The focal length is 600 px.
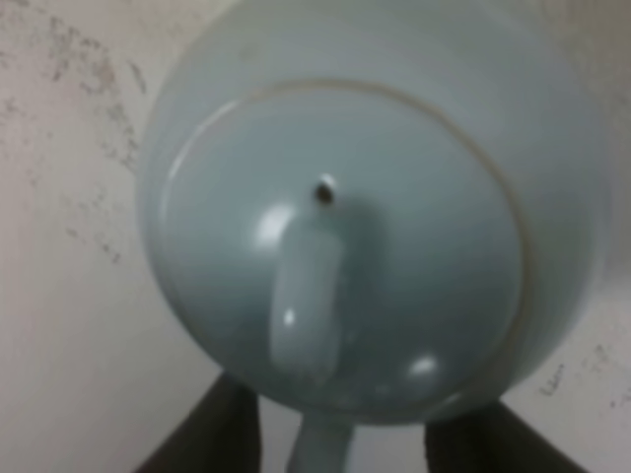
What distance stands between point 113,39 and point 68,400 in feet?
0.44

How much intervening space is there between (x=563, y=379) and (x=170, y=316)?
115mm

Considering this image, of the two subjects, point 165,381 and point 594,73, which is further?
point 165,381

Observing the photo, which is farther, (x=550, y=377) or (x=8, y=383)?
(x=8, y=383)

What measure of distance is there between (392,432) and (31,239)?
0.13 meters

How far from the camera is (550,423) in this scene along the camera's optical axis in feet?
0.55

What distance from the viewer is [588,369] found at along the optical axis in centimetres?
15.7

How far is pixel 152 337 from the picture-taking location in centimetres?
19.4

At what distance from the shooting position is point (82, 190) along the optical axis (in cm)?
17.6

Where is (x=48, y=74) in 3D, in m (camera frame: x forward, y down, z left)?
(0.162, -0.044, 0.072)

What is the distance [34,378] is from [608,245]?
0.19 meters

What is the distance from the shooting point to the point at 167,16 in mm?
147

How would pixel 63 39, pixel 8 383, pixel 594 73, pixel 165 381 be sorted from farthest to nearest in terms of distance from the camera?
1. pixel 8 383
2. pixel 165 381
3. pixel 63 39
4. pixel 594 73

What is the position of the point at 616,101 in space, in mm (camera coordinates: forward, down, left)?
(128, -29, -63)

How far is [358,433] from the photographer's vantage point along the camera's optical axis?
0.19 metres

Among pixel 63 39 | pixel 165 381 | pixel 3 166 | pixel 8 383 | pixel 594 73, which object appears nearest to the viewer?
pixel 594 73

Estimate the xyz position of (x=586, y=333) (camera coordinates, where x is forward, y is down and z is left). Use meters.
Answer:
(0.153, 0.024, -0.068)

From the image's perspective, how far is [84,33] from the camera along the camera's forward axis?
154mm

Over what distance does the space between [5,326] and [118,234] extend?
67 mm

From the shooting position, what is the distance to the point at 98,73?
158 mm

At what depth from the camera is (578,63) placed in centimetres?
12.7

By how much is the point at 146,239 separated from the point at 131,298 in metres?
0.02

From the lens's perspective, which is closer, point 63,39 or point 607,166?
point 607,166
